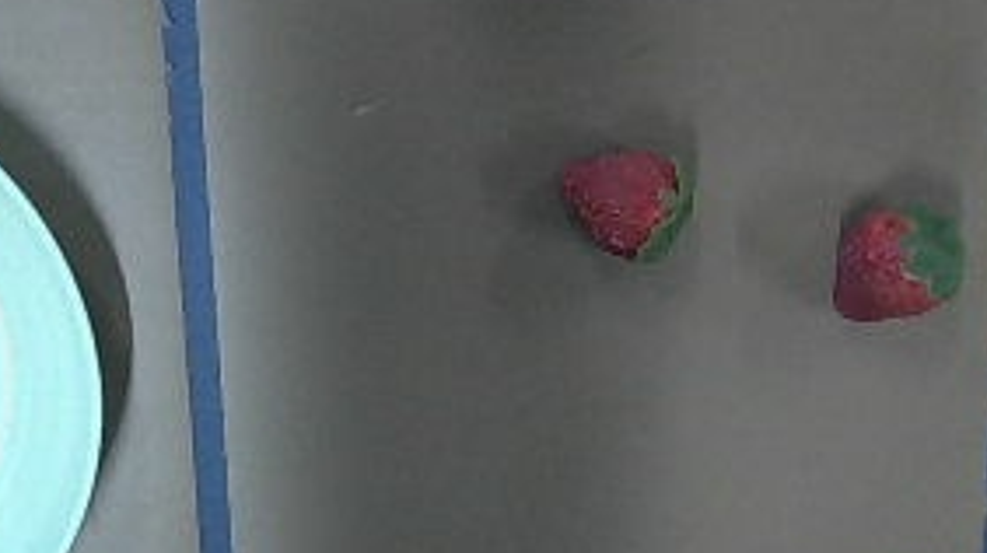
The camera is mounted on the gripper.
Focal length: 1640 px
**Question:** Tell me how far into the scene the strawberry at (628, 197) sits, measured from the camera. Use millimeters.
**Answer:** 445 mm

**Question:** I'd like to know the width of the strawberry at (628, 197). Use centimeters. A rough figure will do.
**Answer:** 3 cm

